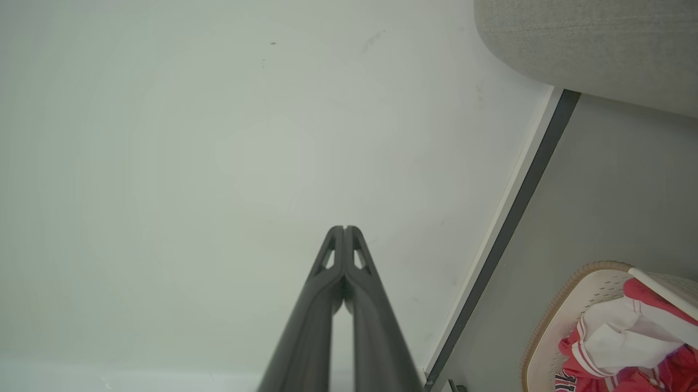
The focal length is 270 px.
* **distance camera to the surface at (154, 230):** 624 millimeters.
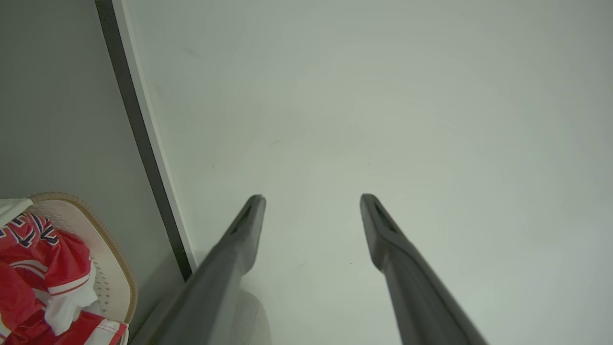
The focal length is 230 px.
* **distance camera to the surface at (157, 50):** 526 millimeters.
